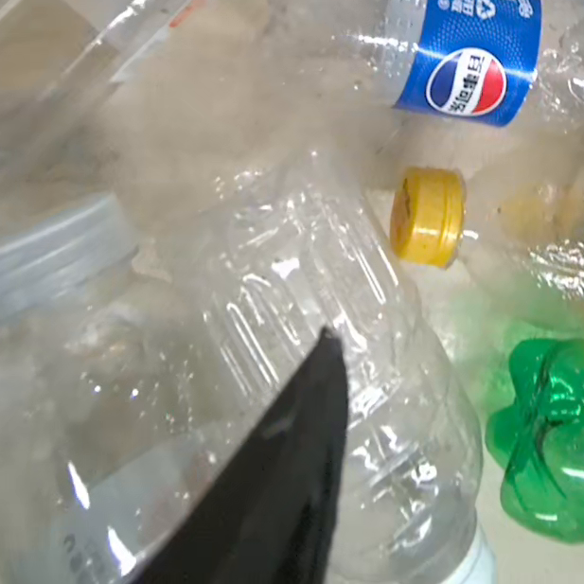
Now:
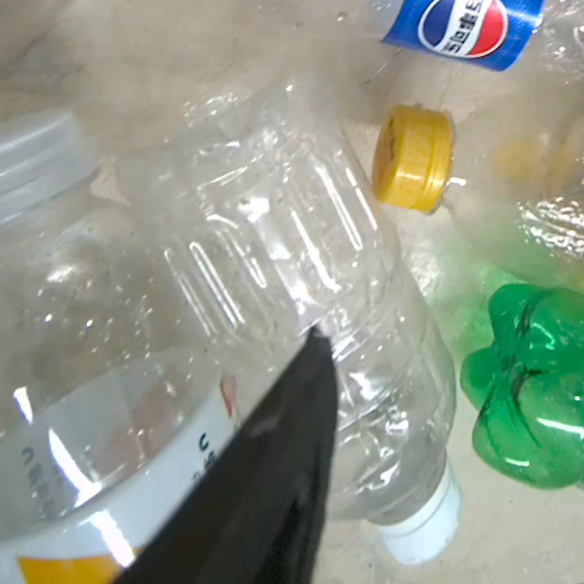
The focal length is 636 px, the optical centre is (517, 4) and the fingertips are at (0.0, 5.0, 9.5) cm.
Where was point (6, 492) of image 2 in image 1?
[51, 578]
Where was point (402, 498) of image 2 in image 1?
[434, 559]
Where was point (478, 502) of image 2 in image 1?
[512, 567]
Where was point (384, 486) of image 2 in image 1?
[417, 544]
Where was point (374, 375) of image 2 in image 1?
[402, 427]
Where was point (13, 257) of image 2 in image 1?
[65, 331]
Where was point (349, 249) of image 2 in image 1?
[374, 303]
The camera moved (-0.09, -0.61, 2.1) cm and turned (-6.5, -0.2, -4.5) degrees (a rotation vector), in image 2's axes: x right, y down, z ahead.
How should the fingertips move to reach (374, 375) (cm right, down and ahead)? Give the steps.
In image 1: (402, 427)
Lens distortion: small
Corrected for the turn = (402, 427) rotated by (6.5, 0.2, 4.5) degrees = (384, 320)
Parallax in y = 320 - 375 = -55 px
Pixels from centre = 320 - 4 = 316 px
Depth = (focal length * move down - pixels from centre * move ahead) / parallax = (636 * (-0.61) - 316 * 2.1) / (-55) = (-387.96 - 663.6) / (-55) = -1051.56 / (-55) = 19.1 cm
Right of the camera ~ -4.3 cm
Down from the camera ~ 10.4 cm
Offset = (right, down, depth) - fingertips = (-4.3, 10.4, 19.1) - (0.0, 5.0, 9.5) = (-4.3, 5.4, 9.6) cm
Would the fingertips close on that exact spot? no
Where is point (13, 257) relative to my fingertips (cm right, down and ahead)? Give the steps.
In image 1: (65, 331)
Lens distortion: small
Corrected for the turn = (65, 331) rotated by (6.5, 0.2, 4.5) degrees = (69, 210)
Parallax in x = 69 - 13 = 56 px
Pixels from centre = 69 - 517 = -448 px
Depth = (focal length * move right - pixels from centre * move ahead) / parallax = (636 * (-0.09) - (-448) * 2.1) / 56 = (-57.24 - (-940.8)) / 56 = 883.56 / 56 = 15.8 cm
Right of the camera ~ -12.5 cm
Down from the camera ~ 5.9 cm
Offset = (right, down, depth) - fingertips = (-12.5, 5.9, 15.8) - (0.0, 5.0, 9.5) = (-12.5, 0.9, 6.3) cm
Would the fingertips close on that exact spot? no
